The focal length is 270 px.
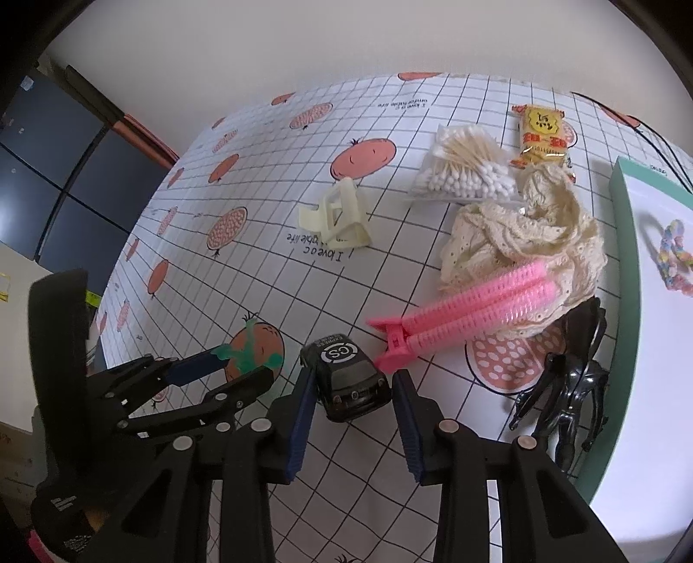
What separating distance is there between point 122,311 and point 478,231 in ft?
2.008

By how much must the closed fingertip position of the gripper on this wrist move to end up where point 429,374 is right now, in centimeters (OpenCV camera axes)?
(4.6, 0.5, 2.1)

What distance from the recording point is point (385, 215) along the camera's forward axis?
0.203 metres

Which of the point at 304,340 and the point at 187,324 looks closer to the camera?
the point at 304,340

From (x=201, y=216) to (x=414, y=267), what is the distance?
1.120 ft

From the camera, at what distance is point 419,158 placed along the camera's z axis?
21.2 cm

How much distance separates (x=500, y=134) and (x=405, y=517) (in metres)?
0.317

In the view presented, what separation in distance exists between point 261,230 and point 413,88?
0.892 feet

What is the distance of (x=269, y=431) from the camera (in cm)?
7.2

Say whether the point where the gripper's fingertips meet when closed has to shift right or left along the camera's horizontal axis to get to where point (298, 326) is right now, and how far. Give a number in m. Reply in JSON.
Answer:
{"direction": "left", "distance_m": 0.040}

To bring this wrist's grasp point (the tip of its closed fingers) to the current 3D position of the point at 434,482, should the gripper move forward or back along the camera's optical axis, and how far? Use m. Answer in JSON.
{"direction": "back", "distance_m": 0.068}

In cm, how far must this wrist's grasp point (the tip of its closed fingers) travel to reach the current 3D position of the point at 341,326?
6.1

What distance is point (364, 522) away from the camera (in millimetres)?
129

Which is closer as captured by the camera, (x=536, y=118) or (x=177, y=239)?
(x=536, y=118)

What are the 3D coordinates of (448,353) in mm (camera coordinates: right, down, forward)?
(59, 29, 150)

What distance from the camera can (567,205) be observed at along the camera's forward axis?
0.106m

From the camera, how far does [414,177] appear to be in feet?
0.675

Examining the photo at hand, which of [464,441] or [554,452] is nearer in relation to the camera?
[464,441]

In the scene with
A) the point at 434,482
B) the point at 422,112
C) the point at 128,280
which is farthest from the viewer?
the point at 128,280

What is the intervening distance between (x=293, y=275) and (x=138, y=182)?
163.8 centimetres

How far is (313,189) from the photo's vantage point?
252mm

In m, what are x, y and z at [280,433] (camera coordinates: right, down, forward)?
(-0.021, 0.040, 0.073)

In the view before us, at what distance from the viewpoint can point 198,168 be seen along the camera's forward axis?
463mm

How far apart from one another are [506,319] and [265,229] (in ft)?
0.774

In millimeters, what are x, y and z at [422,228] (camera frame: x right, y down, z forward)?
(53, -56, 186)

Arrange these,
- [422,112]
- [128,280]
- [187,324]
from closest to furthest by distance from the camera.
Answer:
[422,112] → [187,324] → [128,280]

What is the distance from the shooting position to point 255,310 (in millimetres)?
226
